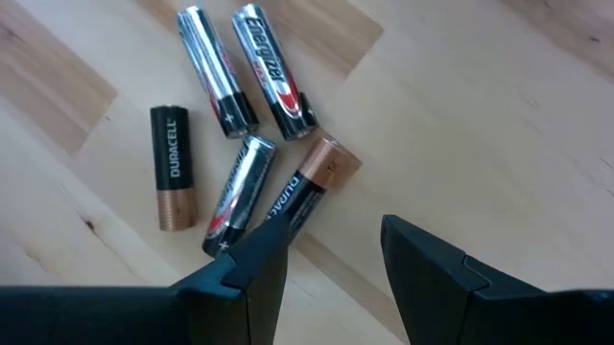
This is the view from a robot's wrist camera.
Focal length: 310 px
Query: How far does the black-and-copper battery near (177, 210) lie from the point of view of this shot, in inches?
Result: Approximately 4.9 in.
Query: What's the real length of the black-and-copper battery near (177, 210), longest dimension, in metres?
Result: Best guess, 0.050 m.
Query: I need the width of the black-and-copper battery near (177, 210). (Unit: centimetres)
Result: Somewhere near 1.3 cm.
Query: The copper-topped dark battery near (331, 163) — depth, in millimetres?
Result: Close to 115 mm.
